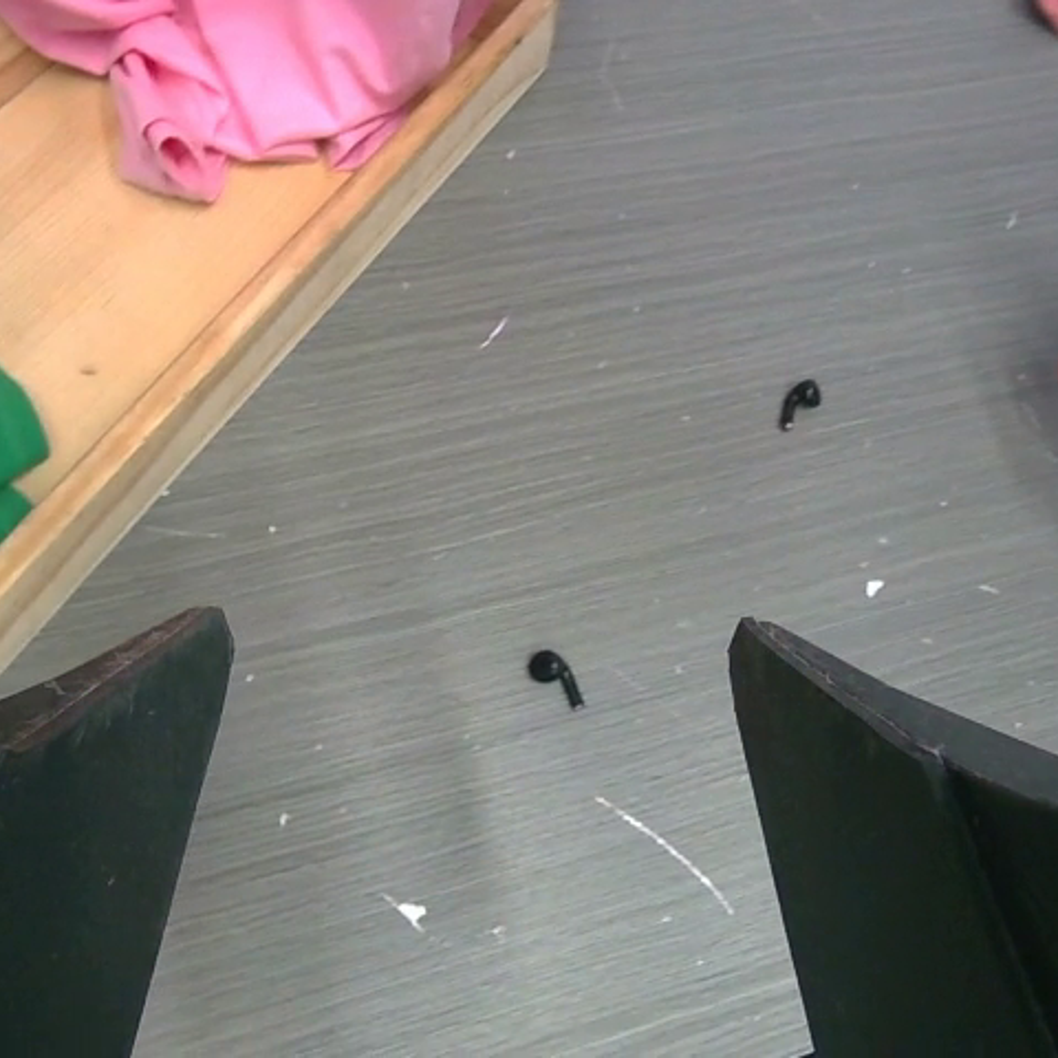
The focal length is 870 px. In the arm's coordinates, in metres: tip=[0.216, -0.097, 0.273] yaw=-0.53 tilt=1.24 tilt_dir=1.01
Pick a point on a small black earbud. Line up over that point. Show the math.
Small black earbud: at (545, 666)
Going straight down, the gripper lands at: (424, 768)
Error right in the image ≈ 0.055 m
Error up in the image ≈ 0.047 m
Image right, in the arm's axes = (cos(yaw), sin(yaw)) = (cos(-0.53), sin(-0.53)) = (0.863, -0.506)
Image up, in the arm's axes = (-sin(yaw), cos(yaw)) = (0.506, 0.863)
Move = error right · image right + error up · image up = 0.055 · (0.863, -0.506) + 0.047 · (0.506, 0.863) = (0.071, 0.013) m
Target = tip + move = (0.216, -0.097) + (0.071, 0.013) = (0.287, -0.084) m
Length of the move = √(0.071² + 0.013²) = 0.072 m
Lined up before the move (within 0.02 m)? 0.072 ≥ 0.02, so no
